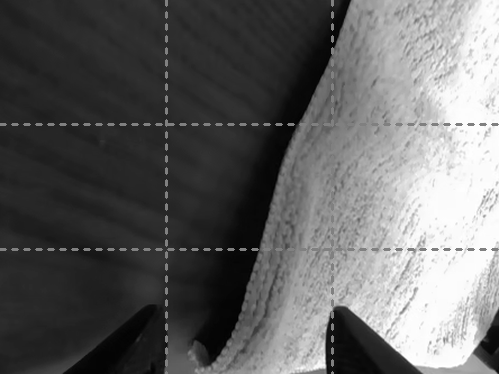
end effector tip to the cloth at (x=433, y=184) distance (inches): 4.8
